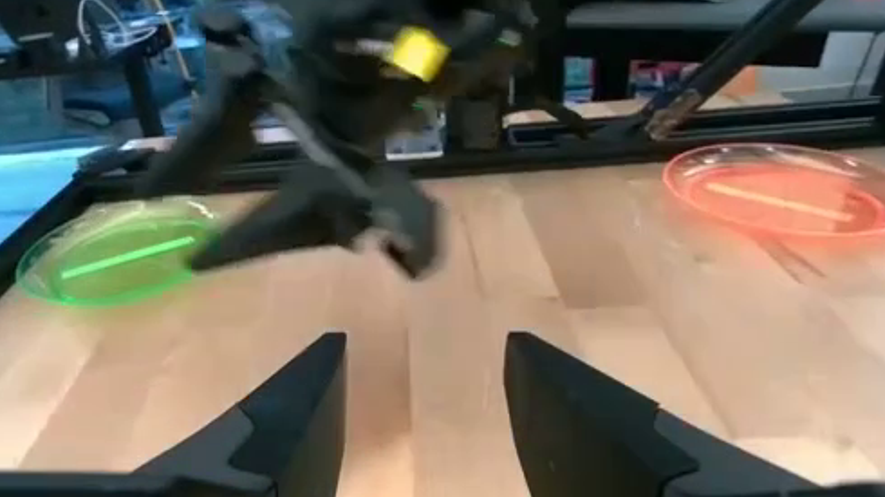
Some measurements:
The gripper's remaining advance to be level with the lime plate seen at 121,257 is 318 mm.
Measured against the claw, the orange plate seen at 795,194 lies right.
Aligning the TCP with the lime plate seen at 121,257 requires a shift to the left.
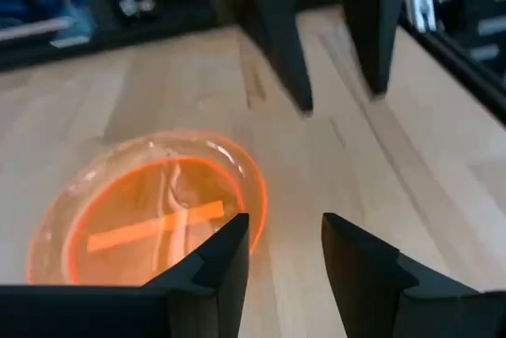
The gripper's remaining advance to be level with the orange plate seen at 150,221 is 87 mm.
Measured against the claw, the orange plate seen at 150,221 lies left.
